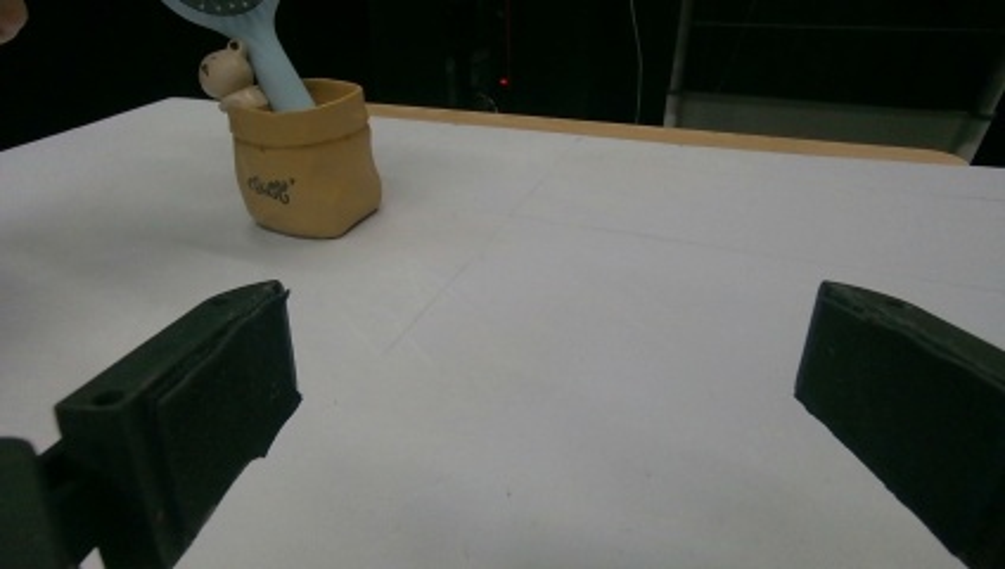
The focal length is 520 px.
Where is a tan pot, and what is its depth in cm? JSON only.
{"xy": [309, 181], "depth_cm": 28.3}
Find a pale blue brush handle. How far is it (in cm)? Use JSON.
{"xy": [250, 27], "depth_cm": 27.2}
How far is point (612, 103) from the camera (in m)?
1.686
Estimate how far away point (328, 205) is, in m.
0.293
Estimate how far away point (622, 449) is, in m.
0.174
